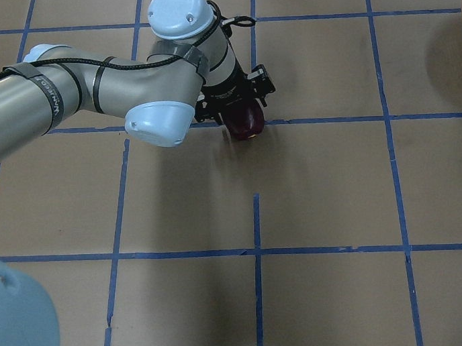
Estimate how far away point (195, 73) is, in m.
0.576
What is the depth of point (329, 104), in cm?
89.4
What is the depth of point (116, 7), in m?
1.016
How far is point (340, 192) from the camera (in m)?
0.823
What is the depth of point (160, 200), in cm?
83.2
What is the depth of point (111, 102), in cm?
57.1
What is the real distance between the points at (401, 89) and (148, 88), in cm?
53.8
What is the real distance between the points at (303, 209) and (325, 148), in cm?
12.3
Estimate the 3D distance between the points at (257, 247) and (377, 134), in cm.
30.1
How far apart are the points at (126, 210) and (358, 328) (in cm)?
43.1
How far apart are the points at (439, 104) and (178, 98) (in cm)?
54.5
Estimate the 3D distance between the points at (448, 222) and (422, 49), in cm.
34.6
